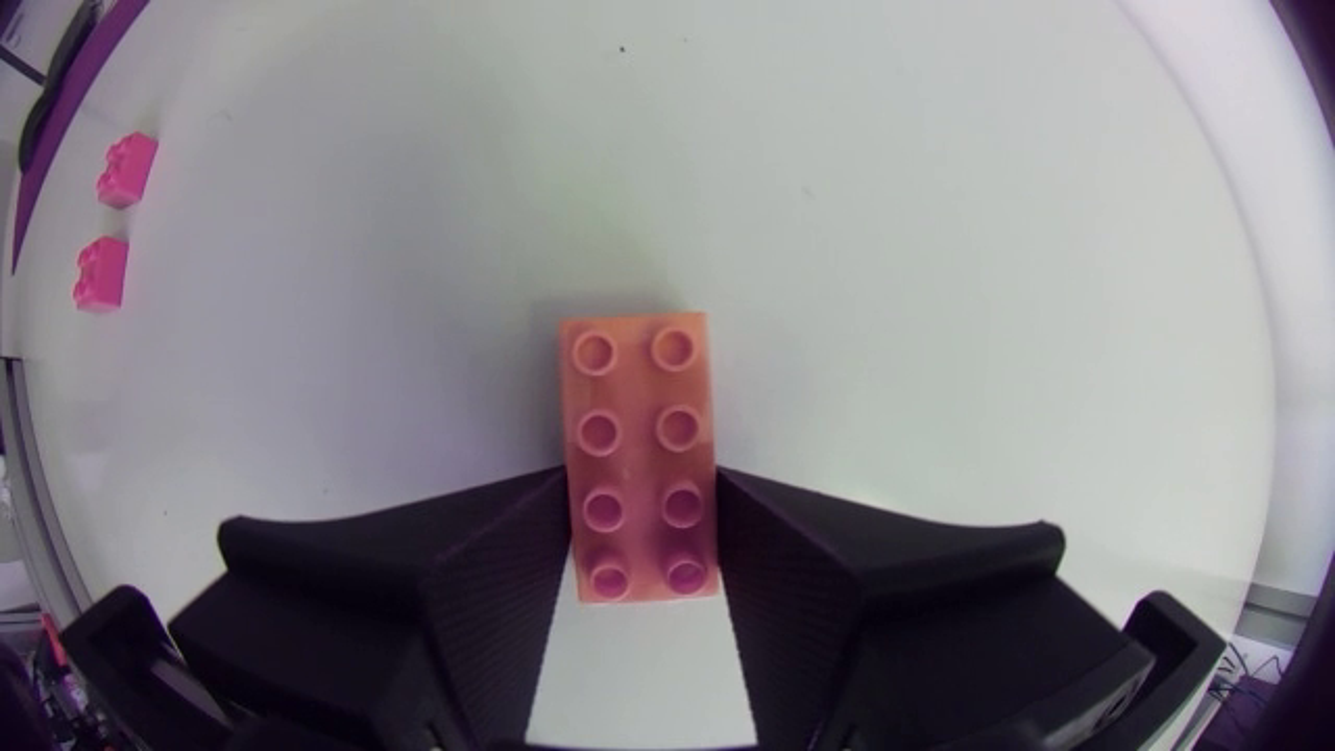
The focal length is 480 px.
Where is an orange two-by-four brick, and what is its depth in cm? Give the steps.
Position in the image: (641, 459)
Edges: (565, 461), (715, 453)
Size in the image = sqrt((715 - 565)^2 + (461 - 453)^2) = 150 px
Physical size ≈ 3.0 cm
Distance from the camera = focal length * physical size / size in the image = 480 * 3.0 / 150 = 9.6 cm
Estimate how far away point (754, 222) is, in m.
0.121
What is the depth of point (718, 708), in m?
0.110
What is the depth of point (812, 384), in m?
0.118
